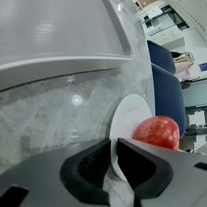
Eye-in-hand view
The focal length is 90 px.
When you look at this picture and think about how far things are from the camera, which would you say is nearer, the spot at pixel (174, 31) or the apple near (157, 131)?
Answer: the apple near (157, 131)
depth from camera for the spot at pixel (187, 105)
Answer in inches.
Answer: 88.2 inches
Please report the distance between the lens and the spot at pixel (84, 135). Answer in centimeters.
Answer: 9.6 centimeters
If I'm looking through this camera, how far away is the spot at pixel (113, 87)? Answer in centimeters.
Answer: 13.7 centimeters
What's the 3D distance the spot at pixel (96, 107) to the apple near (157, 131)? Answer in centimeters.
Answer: 9.3 centimeters
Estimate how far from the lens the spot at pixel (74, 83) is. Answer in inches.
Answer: 4.0 inches
